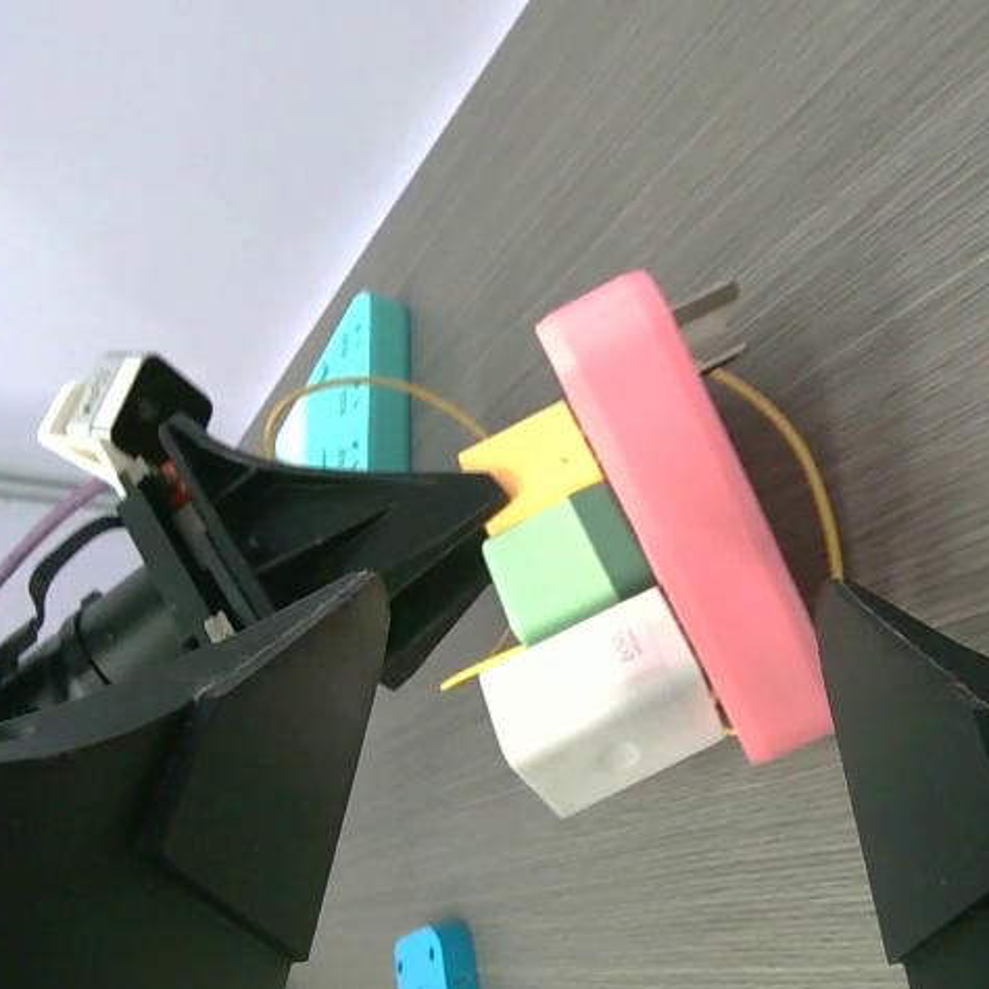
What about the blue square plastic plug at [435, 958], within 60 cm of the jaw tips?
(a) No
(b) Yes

(b) Yes

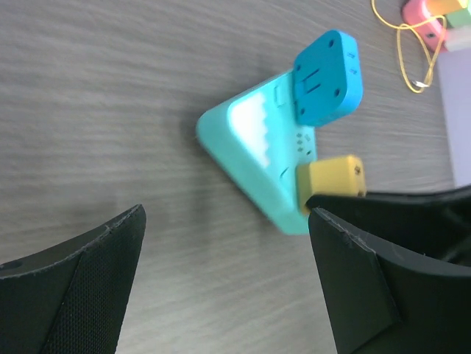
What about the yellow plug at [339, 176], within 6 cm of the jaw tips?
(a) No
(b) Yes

(a) No

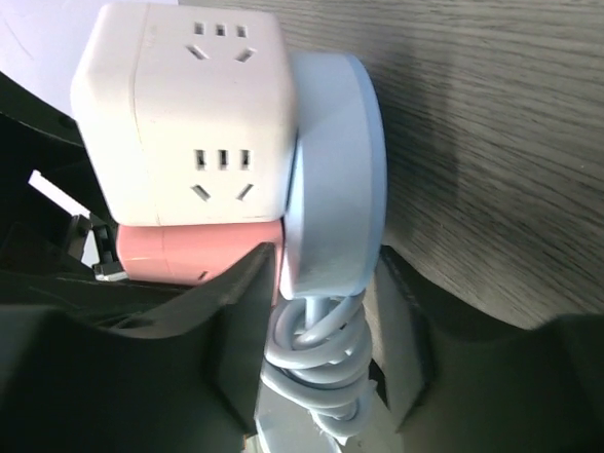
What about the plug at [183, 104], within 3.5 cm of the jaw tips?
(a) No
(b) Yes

(a) No

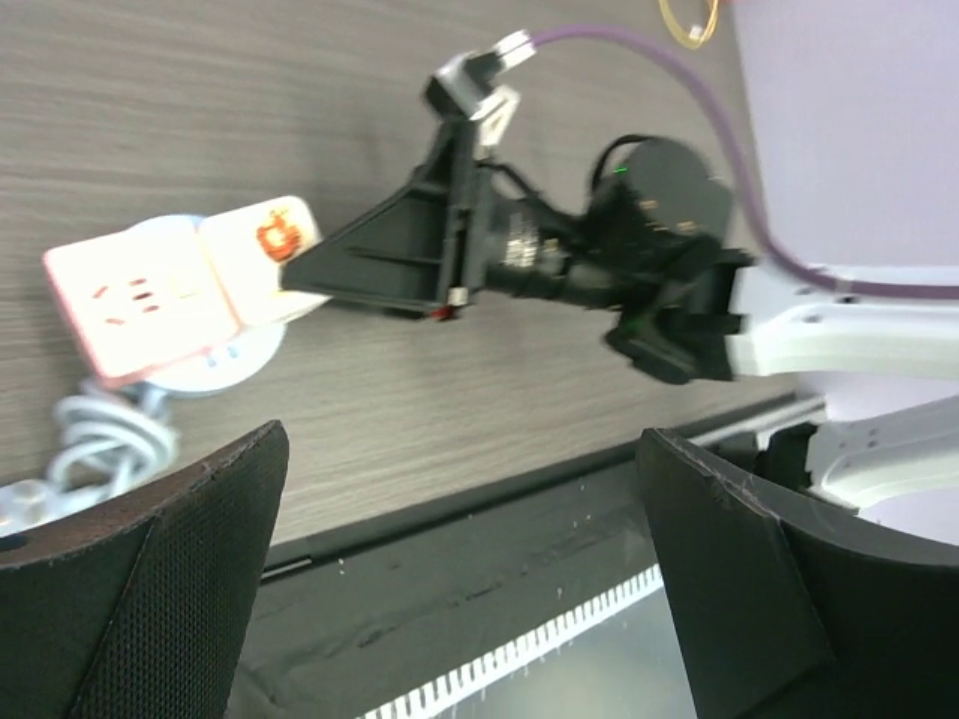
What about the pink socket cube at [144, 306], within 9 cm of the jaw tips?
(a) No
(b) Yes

(a) No

